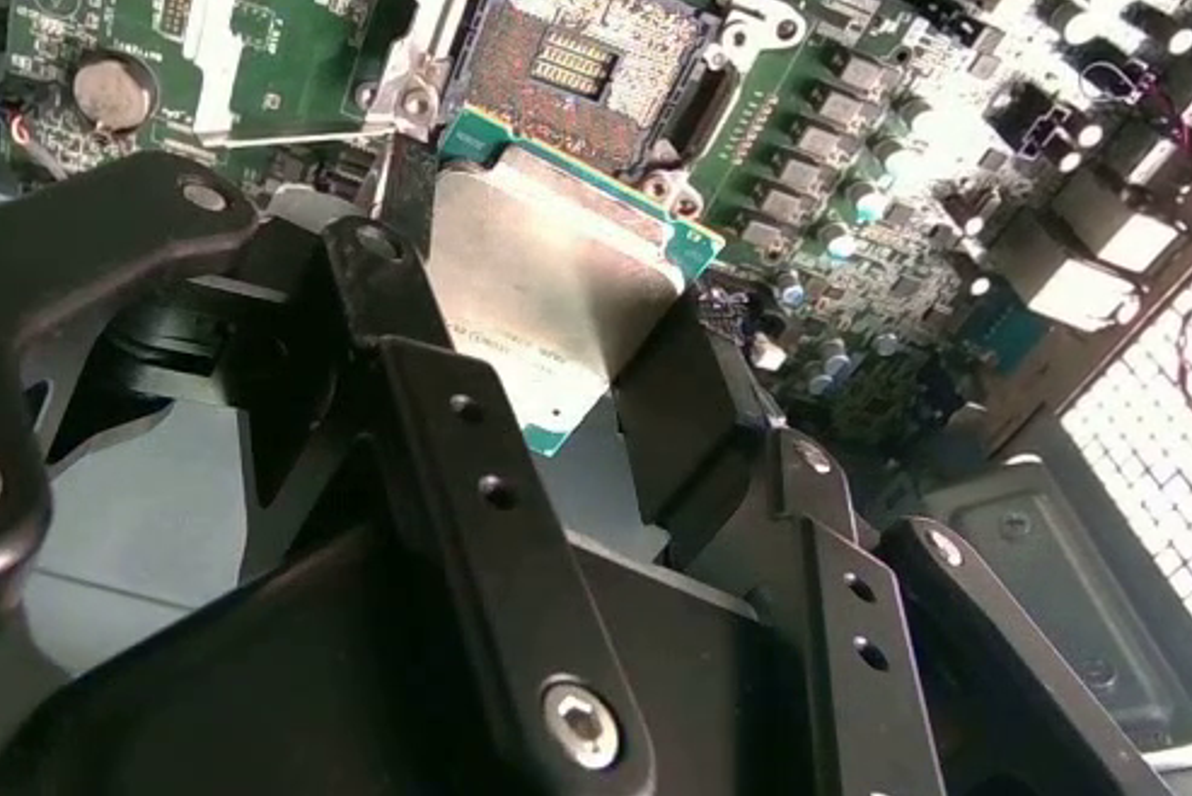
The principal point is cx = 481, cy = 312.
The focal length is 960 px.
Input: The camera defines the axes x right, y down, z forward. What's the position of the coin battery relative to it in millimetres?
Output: (-98, -59, 255)
